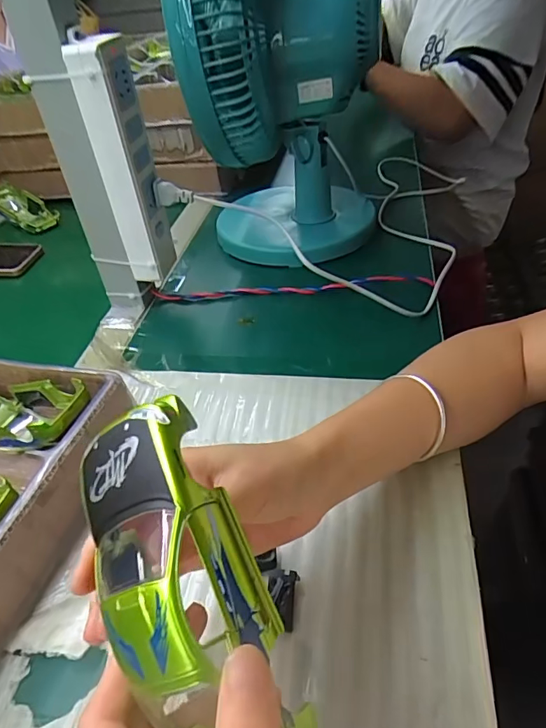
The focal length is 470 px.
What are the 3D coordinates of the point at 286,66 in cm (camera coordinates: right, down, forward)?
(1.3, -30.7, 51.7)

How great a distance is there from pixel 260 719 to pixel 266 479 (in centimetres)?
9.8

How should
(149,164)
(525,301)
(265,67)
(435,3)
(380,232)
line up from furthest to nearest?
(525,301) → (435,3) → (380,232) → (265,67) → (149,164)

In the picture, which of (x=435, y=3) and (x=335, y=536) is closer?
(x=335, y=536)

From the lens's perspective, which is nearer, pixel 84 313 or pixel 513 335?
pixel 513 335

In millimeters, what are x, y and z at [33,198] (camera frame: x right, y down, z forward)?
(-382, -261, 763)

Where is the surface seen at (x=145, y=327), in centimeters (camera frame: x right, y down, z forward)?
(-13.3, -3.7, 49.3)

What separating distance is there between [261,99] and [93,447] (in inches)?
17.54

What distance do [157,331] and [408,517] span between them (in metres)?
0.311

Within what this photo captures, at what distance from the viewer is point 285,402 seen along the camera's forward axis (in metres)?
0.382

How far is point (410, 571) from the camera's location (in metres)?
0.270

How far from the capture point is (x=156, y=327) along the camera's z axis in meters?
0.497

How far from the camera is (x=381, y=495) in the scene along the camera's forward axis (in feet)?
1.006

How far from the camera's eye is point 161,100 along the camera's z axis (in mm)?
679

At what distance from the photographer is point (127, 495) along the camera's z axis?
0.158m

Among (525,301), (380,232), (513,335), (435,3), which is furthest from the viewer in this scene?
(525,301)

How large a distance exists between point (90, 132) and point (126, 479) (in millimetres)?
351

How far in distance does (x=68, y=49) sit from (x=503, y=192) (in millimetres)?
1010

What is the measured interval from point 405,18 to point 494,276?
0.906 meters

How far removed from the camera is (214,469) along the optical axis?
216 mm

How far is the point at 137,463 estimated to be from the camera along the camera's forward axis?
15.9 centimetres

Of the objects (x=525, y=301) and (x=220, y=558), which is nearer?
(x=220, y=558)

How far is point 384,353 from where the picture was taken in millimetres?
478
